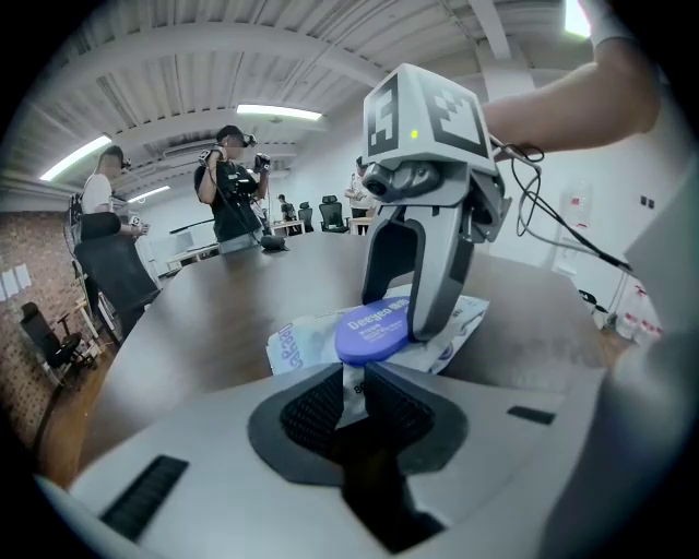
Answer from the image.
Query: does the camera sit more than 0.04 m from point (392,132)
Write 1 for yes and 0 for no.
Result: 1
Query: Measure the straight-line distance from point (275,164) to point (263,150).
Result: 1.24 m
Query: Can you tell me whether point (275,164) or point (263,251) is closer to the camera?
Result: point (263,251)
